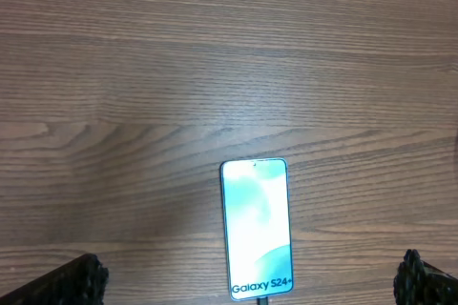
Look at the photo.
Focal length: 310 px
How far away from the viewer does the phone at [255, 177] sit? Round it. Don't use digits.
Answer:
thirty-five centimetres
